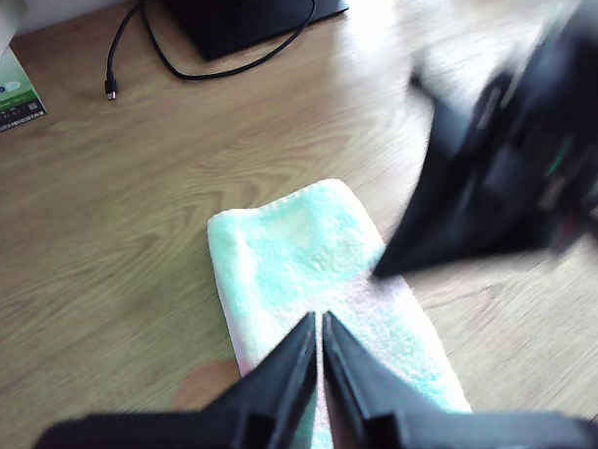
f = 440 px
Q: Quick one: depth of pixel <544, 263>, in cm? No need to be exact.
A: 34 cm
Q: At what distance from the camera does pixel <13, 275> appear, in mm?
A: 330 mm
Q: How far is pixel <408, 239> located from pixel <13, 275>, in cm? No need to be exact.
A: 29 cm
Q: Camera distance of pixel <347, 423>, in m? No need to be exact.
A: 0.09 m
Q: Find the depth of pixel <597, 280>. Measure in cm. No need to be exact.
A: 33 cm
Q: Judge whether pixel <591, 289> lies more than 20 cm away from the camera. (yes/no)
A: yes
